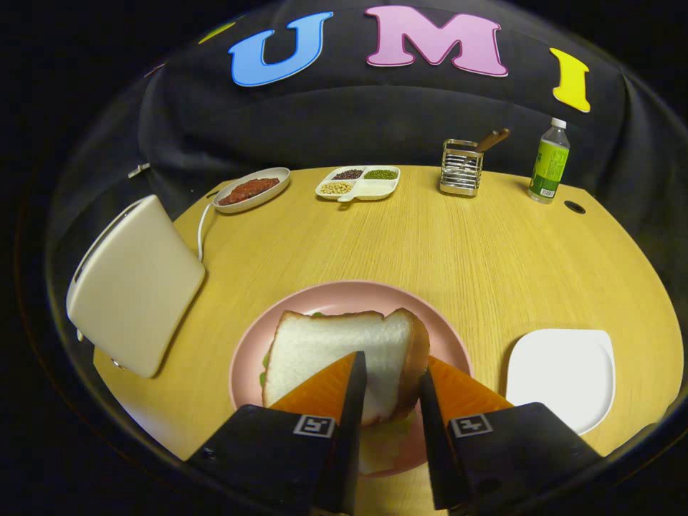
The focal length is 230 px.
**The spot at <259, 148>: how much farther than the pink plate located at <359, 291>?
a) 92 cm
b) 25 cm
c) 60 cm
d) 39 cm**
d

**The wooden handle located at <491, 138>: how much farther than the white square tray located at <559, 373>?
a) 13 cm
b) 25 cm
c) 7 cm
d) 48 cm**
a

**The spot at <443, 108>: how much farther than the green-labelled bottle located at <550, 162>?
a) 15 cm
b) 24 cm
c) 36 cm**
a

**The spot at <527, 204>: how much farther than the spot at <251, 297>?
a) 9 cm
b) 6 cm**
b

